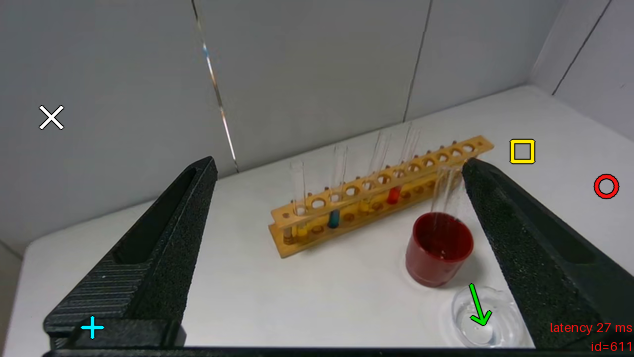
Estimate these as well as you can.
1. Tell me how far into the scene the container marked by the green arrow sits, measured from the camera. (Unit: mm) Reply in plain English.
Roughly 445 millimetres.
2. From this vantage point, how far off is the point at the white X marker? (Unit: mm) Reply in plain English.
Approximately 449 millimetres.
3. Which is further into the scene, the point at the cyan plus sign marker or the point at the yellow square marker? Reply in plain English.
That's the point at the yellow square marker.
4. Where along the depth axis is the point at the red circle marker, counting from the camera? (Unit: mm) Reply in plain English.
Roughly 606 millimetres.
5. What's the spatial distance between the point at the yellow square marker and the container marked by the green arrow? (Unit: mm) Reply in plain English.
About 405 millimetres apart.
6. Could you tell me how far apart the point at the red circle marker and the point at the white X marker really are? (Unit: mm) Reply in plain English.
Close to 952 millimetres.
